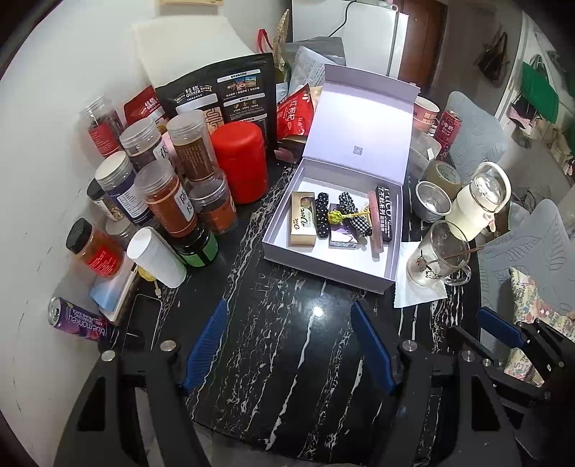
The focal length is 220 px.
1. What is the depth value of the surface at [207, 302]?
14.0 in
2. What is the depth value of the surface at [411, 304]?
13.4 in
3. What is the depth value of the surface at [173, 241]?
12.9 in
